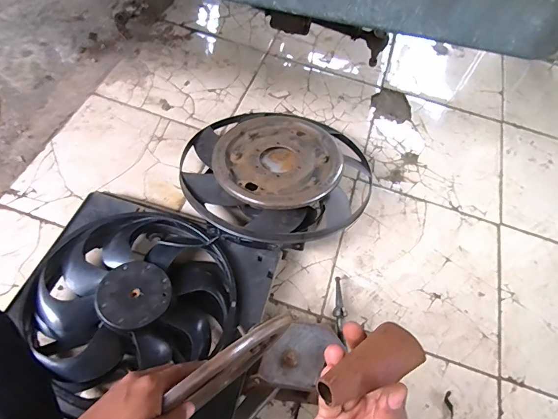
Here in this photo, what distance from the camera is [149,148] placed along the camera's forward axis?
100.1 cm

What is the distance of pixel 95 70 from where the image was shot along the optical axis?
1.090 meters

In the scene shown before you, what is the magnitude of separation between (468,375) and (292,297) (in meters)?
0.405

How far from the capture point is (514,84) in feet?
3.982

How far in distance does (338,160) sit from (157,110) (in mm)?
545

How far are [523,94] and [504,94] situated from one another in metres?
0.068

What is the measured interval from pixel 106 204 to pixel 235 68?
0.602 metres

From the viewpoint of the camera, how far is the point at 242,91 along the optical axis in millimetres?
1126

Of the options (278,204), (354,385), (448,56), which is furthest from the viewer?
(448,56)

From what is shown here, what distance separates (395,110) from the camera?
115.3 cm

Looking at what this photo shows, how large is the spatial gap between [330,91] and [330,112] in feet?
0.273

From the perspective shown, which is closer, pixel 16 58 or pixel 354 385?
pixel 354 385

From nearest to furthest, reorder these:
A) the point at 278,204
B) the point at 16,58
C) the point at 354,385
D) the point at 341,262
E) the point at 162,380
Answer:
the point at 354,385
the point at 162,380
the point at 278,204
the point at 341,262
the point at 16,58

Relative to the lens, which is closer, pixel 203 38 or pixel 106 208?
pixel 106 208

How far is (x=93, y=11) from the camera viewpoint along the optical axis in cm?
118.2

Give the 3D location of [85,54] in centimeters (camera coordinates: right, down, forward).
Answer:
(-56.8, -45.4, 110.3)

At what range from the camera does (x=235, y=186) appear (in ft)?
2.650

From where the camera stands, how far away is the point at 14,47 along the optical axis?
1.062 meters

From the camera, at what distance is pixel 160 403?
0.389 meters

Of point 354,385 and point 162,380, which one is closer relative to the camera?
point 354,385

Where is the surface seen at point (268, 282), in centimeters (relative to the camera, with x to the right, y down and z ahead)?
(-2.3, 15.5, 79.8)

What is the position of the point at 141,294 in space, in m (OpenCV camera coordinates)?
(-0.259, 0.159, 0.707)

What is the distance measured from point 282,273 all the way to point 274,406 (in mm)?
273
